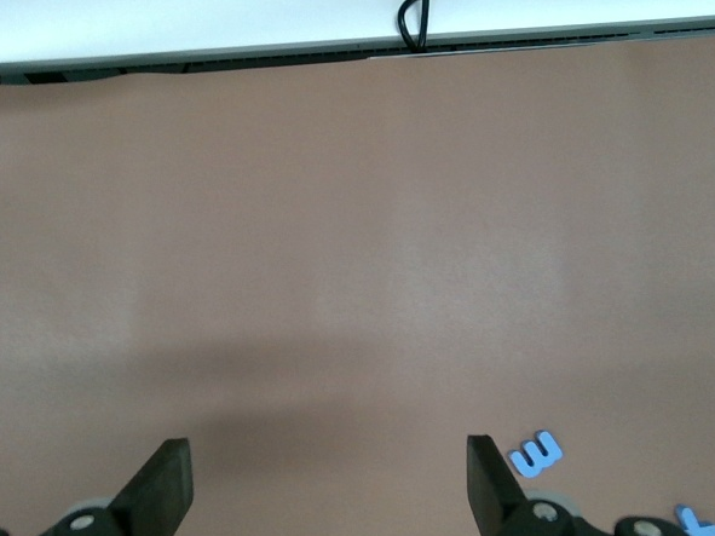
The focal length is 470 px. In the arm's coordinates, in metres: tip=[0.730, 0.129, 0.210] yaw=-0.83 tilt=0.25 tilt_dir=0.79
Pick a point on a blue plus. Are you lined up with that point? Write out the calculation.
Blue plus: pixel (703, 531)
Going straight down, the gripper lands at: (348, 382)
Gap right in the picture ~ 0.274 m
Gap up in the picture ~ -0.117 m
Picture right, in the arm's axes = (cos(yaw), sin(yaw)) = (cos(-0.83), sin(-0.83)) = (0.675, -0.738)
Picture up, in the arm's axes = (-sin(yaw), cos(yaw)) = (0.738, 0.675)
Move = gap right * picture right + gap up * picture up = 0.274 * (0.675, -0.738) + (-0.117) * (0.738, 0.675) = (0.099, -0.281) m
Target = tip + move = (0.730, 0.129) + (0.099, -0.281) = (0.829, -0.152) m
Distance to move = sqrt(0.099**2 + (-0.281)**2) = 0.298 m
Lined up (within 0.02 m)? 0.298 >= 0.02, so no
